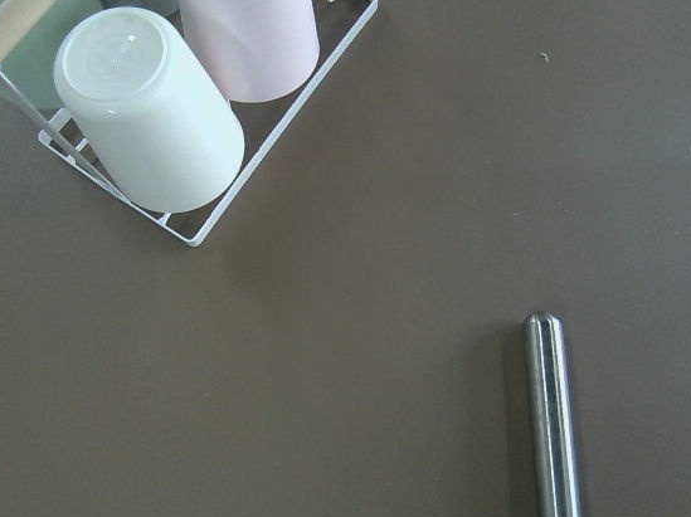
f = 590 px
> What depth does the camera see the rod near column 555, row 437 at in cm? Just the number.
35.8
> Which one is less deep in the scene, the surface at column 419, row 68 or the surface at column 364, row 466?
surface at column 364, row 466
> Range to the surface at column 257, row 487 in cm? Just the number.
36.3
> Between the surface at column 207, row 53 and the surface at column 628, row 252, what's closest to the camera?
surface at column 207, row 53
> Quick one: depth of the surface at column 227, row 23 in cm? Just the number.
28.1
> Give an estimate of the distance between the surface at column 207, row 53 and the rod near column 555, row 437. In cm, please. Just the number.
29.8
> I want to know how far the surface at column 541, row 281 is from the camera. In cm, please. Just the number.
39.8
> Distance, the surface at column 419, row 68 to the surface at column 257, row 487 in cm? Just the number.
30.8
